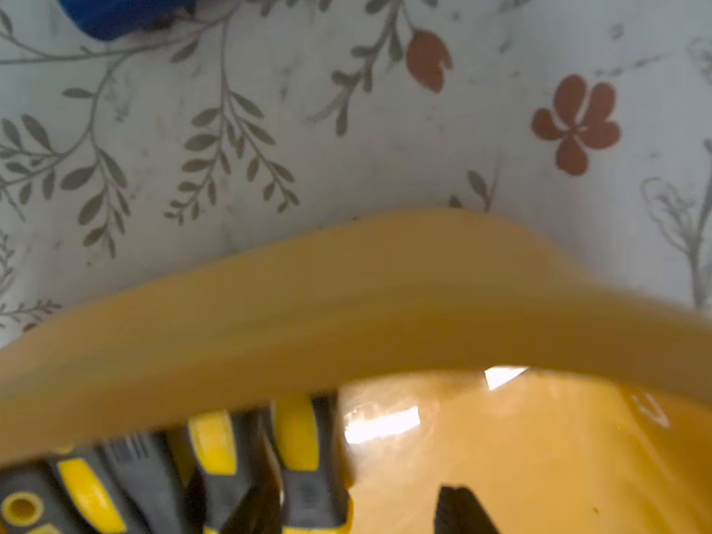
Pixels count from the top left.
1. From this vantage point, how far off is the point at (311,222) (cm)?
about 10.5 centimeters
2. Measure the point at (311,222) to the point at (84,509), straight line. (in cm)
about 8.1 centimeters
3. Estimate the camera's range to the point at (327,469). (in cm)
about 10.9 centimeters
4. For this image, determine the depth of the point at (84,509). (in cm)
about 11.6 centimeters
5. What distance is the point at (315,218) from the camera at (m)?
about 0.105 meters
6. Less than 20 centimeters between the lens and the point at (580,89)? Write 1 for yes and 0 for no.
1
